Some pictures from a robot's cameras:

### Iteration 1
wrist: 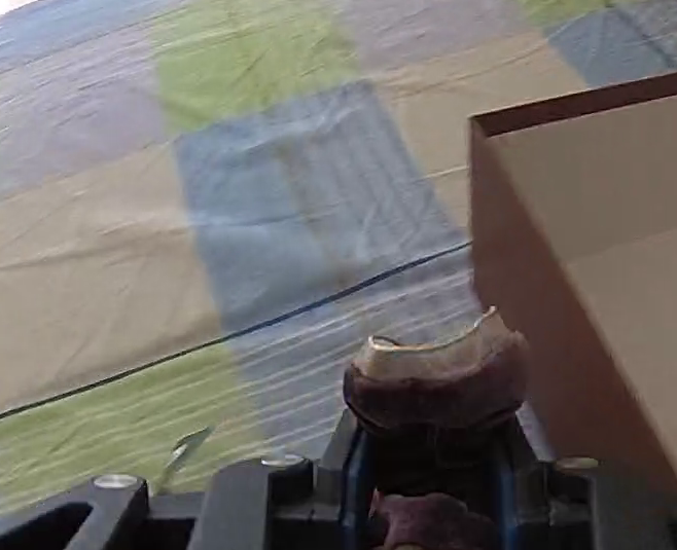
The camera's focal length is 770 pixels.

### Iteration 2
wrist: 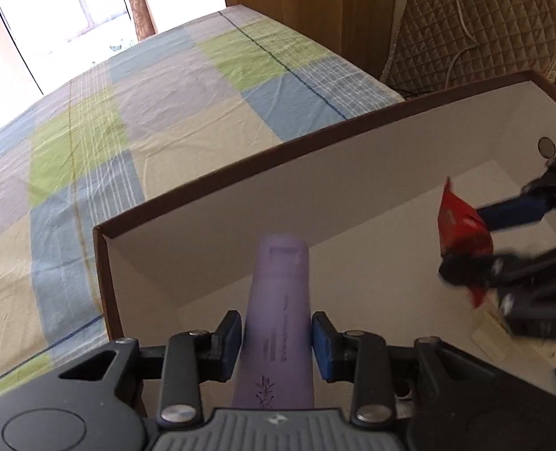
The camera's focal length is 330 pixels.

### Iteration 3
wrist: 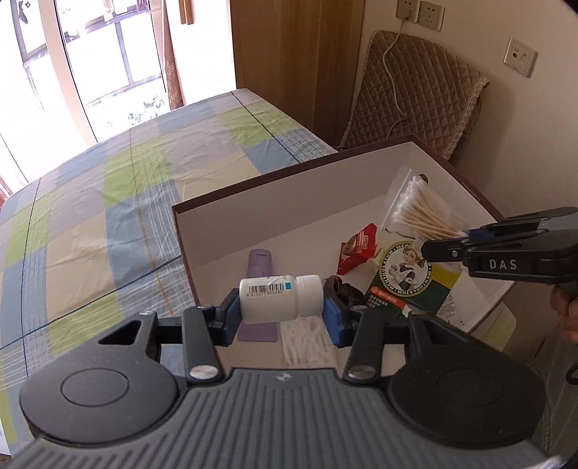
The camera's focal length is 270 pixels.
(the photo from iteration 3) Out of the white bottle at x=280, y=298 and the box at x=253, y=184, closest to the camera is the white bottle.
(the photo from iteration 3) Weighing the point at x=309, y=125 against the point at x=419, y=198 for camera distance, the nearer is the point at x=419, y=198.
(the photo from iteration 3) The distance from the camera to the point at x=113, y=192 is 0.438 m.
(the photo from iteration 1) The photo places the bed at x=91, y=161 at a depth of 0.507 m.
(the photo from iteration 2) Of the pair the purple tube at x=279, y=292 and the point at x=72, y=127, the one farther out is the point at x=72, y=127.
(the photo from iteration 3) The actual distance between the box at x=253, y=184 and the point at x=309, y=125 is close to 0.762 m.
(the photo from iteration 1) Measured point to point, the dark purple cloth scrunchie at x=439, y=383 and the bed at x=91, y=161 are 0.433 m apart.
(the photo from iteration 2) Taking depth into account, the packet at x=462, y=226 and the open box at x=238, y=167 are 0.119 m apart.
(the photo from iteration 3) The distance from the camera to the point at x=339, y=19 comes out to 0.668 m.
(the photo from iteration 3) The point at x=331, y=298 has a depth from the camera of 0.131 m.
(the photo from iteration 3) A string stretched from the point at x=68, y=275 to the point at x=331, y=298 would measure 0.419 m.
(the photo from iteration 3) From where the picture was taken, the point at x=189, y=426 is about 0.041 m away.
